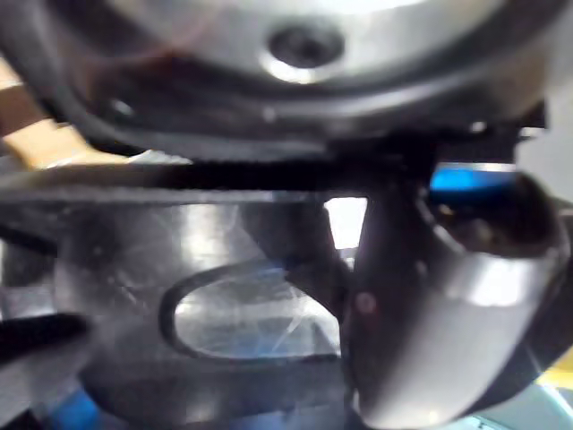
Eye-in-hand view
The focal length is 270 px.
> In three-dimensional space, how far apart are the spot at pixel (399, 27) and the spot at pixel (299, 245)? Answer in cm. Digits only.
8
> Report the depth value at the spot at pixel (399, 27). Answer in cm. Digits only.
4
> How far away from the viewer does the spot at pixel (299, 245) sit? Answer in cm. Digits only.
11
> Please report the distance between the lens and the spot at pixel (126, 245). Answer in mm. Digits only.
97
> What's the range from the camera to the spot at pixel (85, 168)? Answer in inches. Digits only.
3
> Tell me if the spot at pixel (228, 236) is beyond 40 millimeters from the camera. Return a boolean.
True
